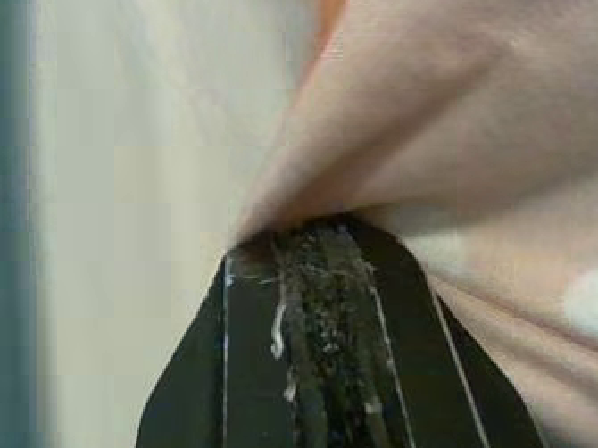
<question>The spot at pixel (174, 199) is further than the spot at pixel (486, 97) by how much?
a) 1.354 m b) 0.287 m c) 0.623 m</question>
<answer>b</answer>
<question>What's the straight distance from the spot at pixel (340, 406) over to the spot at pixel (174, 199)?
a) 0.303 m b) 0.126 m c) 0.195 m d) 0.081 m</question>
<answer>a</answer>
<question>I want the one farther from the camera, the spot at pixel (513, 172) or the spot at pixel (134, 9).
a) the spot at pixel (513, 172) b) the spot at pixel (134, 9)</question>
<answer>b</answer>
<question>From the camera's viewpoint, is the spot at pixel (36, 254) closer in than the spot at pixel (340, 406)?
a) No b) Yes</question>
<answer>a</answer>
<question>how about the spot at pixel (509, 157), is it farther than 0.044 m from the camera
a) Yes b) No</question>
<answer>a</answer>
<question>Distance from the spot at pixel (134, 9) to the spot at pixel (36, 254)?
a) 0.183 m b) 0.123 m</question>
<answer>a</answer>
